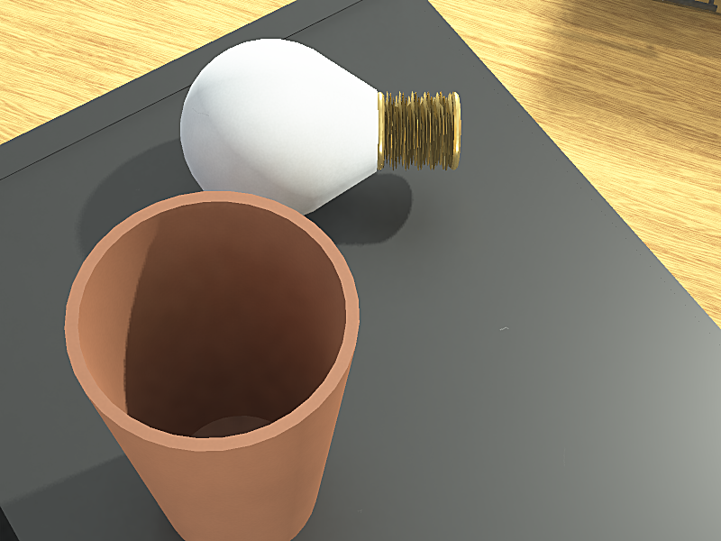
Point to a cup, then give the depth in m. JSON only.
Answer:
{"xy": [218, 357], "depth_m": 0.369}

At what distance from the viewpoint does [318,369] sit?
345 mm

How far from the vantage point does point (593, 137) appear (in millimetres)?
1987

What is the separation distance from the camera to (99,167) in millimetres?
447

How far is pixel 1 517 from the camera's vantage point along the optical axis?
0.534 meters

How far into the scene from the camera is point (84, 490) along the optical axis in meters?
0.390

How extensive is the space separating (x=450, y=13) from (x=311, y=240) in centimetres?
184.5

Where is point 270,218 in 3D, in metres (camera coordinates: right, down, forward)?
(-0.021, -0.012, 0.314)

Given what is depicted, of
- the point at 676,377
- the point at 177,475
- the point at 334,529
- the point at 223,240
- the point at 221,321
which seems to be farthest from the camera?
the point at 676,377

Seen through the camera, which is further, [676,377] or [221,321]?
[676,377]

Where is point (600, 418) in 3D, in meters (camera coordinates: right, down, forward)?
(0.074, 0.046, 0.405)

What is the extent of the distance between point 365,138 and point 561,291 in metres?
0.083

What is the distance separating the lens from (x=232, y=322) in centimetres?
35.5

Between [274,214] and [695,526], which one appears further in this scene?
[695,526]

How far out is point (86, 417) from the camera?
1.316 feet

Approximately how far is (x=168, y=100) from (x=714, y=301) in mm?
1504

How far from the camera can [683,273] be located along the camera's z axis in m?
1.872

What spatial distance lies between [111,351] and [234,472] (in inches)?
1.93
